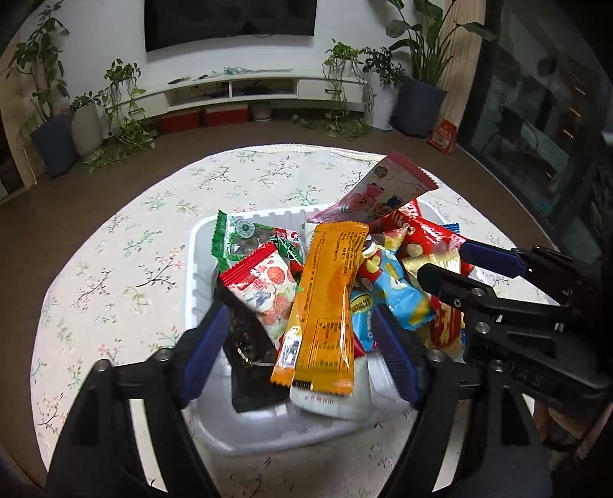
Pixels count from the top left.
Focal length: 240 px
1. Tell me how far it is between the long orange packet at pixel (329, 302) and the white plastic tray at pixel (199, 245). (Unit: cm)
approx. 11.6 centimetres
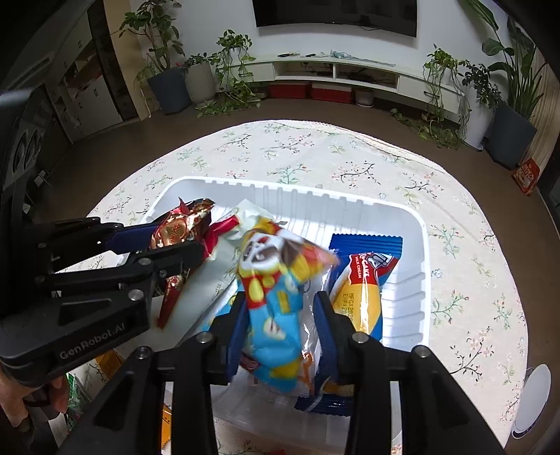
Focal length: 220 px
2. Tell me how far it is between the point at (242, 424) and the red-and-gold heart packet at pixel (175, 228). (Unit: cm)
approx. 15.1 centimetres
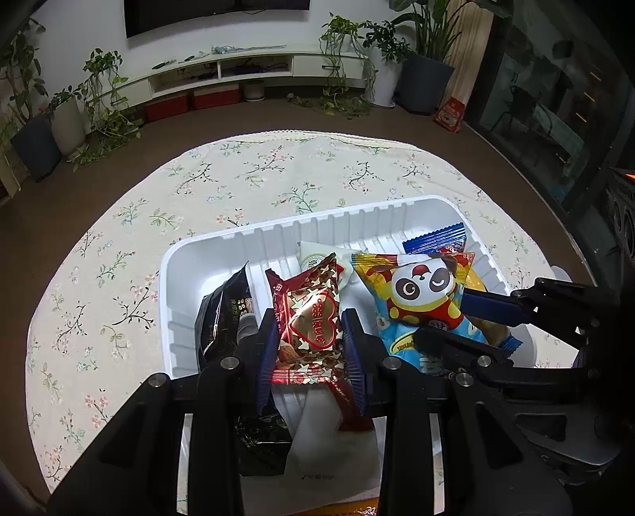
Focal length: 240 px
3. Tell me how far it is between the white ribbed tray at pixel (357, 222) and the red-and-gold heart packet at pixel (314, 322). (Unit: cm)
approx. 11.6 centimetres
